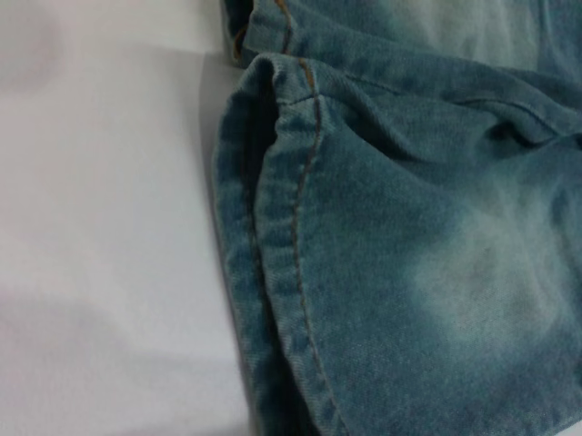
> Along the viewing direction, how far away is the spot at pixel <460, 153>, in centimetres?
24 centimetres.
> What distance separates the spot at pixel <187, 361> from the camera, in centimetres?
17 centimetres.
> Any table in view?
Yes.
